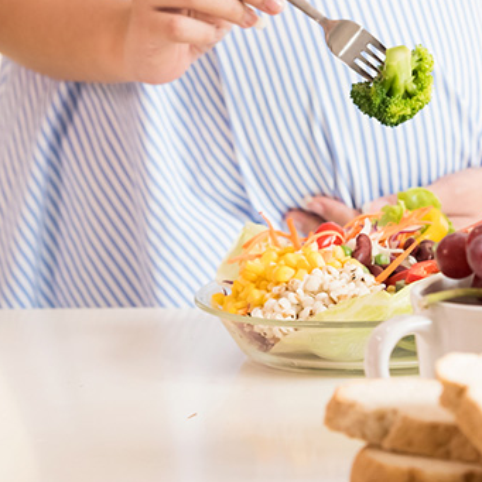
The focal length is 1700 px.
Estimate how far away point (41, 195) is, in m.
1.721
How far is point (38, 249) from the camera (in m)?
1.724
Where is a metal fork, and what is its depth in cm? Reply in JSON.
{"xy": [334, 30], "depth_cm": 123.5}
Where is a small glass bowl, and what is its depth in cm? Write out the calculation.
Pixel: (303, 341)
Edge pixels: (195, 304), (416, 363)
Size in pixels = sqrt((416 - 195)^2 + (363 - 304)^2) = 229 px
Actual size ≈ 14.0 cm
Depth = focal length * actual size / size in pixels = 1700 * 14.0 / 229 = 103.9 cm
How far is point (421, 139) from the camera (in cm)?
163.6
